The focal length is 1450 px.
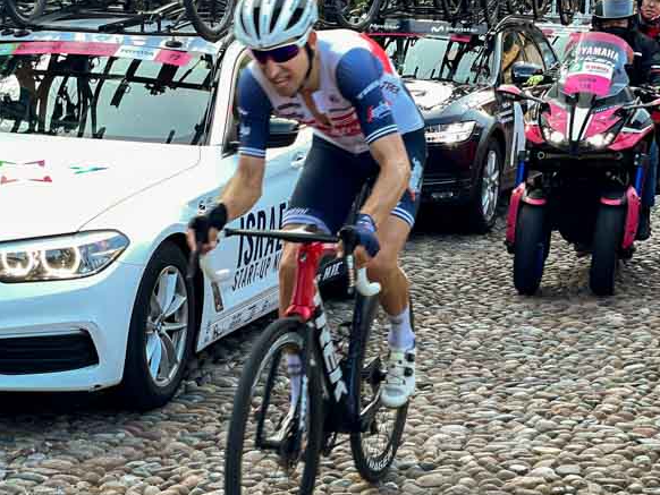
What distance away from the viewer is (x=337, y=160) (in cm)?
520

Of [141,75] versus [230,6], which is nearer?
[141,75]

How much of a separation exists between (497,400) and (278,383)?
2351 mm

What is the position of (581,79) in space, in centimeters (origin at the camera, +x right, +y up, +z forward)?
(154, 103, 891)

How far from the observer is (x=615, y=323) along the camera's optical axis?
26.8ft

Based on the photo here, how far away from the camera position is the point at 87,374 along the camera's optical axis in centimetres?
577

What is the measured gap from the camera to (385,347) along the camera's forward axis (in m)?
5.39

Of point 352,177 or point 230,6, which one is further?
point 230,6

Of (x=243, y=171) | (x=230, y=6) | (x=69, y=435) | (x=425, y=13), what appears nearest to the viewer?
(x=243, y=171)

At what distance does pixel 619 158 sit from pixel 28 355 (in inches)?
169

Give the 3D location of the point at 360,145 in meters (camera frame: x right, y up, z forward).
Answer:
(0.11, 0.36, 5.15)

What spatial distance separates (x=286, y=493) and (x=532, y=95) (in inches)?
193

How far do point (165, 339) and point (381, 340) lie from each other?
121 cm

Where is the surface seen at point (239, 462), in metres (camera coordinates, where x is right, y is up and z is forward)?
(-0.26, -0.62, 4.20)

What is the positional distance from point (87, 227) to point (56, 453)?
2.95ft

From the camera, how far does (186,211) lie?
623 cm

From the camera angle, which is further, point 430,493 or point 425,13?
point 425,13

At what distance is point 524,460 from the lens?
5.72 m

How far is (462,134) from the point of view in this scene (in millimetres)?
10813

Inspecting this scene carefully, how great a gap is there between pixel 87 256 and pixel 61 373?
18.6 inches

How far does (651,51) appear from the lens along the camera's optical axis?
9.52 metres

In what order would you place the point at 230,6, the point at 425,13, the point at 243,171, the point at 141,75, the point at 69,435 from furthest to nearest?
the point at 425,13
the point at 230,6
the point at 141,75
the point at 69,435
the point at 243,171

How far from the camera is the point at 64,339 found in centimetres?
568
